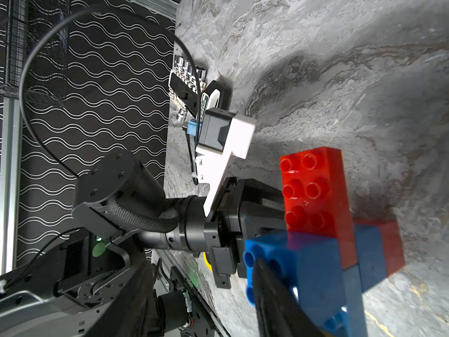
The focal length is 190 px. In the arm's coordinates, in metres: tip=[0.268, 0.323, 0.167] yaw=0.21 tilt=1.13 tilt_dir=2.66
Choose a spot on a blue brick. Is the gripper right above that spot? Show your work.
Blue brick: pixel (293, 264)
Going straight down, the gripper lands at: (352, 237)
Gap right in the image ~ 0.031 m, ignoring height (the point only appears left of the landing spot because of the viewpoint)
Gap up in the image ~ 0.009 m, ignoring height (the point only appears below the landing spot because of the viewpoint)
Image right, in the arm's axes = (cos(yaw), sin(yaw)) = (cos(0.21), sin(0.21)) = (0.978, 0.208)
Image up, in the arm's axes = (-sin(yaw), cos(yaw)) = (-0.208, 0.978)
Move = gap right * image right + gap up * image up = 0.031 * (0.978, 0.208) + 0.009 * (-0.208, 0.978) = (0.028, 0.015) m
Goal = tip + move = (0.268, 0.323) + (0.028, 0.015) = (0.296, 0.338) m
Distance to move = sqrt(0.028**2 + 0.015**2) = 0.032 m
Lined up (within 0.02 m)? 0.032 >= 0.02, so no
